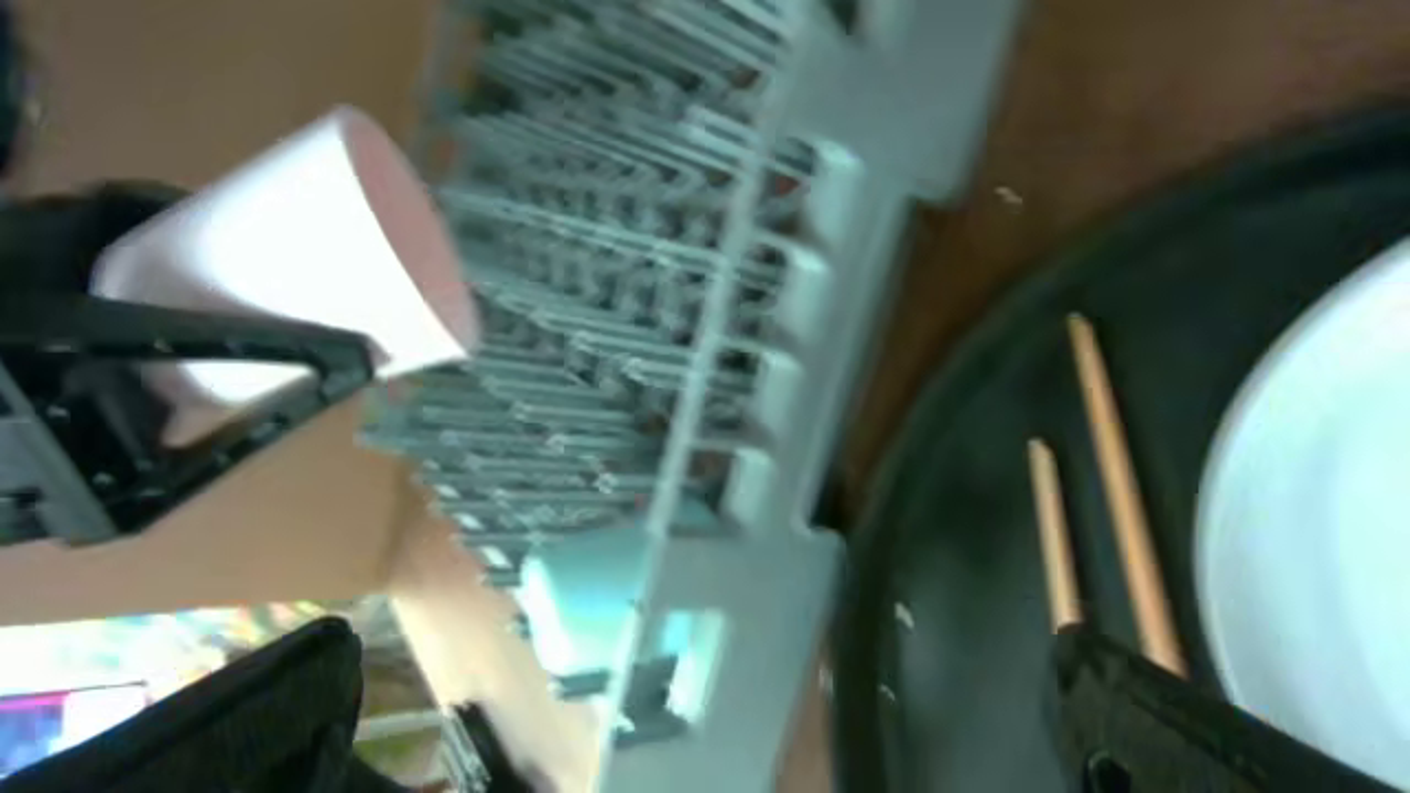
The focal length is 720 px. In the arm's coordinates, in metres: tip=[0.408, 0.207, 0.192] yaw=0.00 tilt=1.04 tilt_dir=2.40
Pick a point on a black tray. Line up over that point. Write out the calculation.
Black tray: at (1201, 272)
Where the gripper would land: (1206, 592)
Offset right in the picture ≈ 0.010 m
Offset up in the picture ≈ 0.099 m
Picture right, in the arm's axes = (cos(yaw), sin(yaw)) = (cos(0.00), sin(0.00)) = (1.000, 0.000)
Picture up, in the arm's axes = (-sin(yaw), cos(yaw)) = (0.000, 1.000)
Move = offset right × picture right + offset up × picture up = 0.010 × (1.000, 0.000) + 0.099 × (0.000, 1.000) = (0.010, 0.099) m
New position = tip + move = (0.408, 0.207) + (0.010, 0.099) = (0.418, 0.306) m
Length of the move = √(0.010² + 0.099²) = 0.100 m
Lined up already (within 0.02 m)? 0.100 ≥ 0.02, so no
